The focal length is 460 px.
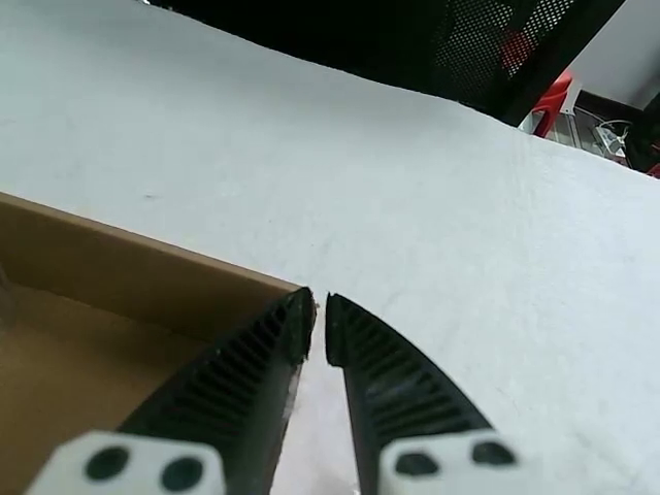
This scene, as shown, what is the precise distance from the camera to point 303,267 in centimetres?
23.7

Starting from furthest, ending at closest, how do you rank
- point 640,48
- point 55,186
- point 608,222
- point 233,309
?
1. point 640,48
2. point 608,222
3. point 55,186
4. point 233,309

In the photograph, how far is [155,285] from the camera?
6.59 inches

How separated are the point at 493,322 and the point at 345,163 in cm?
13.2

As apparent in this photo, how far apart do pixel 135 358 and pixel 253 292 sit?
0.216 feet

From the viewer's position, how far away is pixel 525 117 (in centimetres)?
43.7

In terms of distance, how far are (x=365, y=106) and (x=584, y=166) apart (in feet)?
0.586

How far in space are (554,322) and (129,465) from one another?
239 millimetres

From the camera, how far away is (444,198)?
299mm

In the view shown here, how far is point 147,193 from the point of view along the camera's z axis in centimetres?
24.2

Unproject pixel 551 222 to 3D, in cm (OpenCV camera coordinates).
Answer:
(14.1, -1.7, 31.1)

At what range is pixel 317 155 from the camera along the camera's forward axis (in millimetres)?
295

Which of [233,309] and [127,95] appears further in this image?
[127,95]

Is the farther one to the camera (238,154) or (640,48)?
(640,48)

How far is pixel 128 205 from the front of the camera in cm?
23.4

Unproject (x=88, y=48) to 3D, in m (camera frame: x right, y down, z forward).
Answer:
(-0.164, -0.130, 0.305)

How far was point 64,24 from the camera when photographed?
12.43 inches

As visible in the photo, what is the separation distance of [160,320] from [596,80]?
1.852 m

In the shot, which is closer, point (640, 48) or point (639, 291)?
point (639, 291)

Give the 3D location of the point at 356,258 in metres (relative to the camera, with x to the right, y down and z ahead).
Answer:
(0.009, 0.006, 0.249)

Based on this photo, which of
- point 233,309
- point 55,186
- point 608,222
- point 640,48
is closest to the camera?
point 233,309

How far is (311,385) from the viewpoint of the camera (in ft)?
0.644

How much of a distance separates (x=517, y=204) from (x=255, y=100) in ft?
0.623
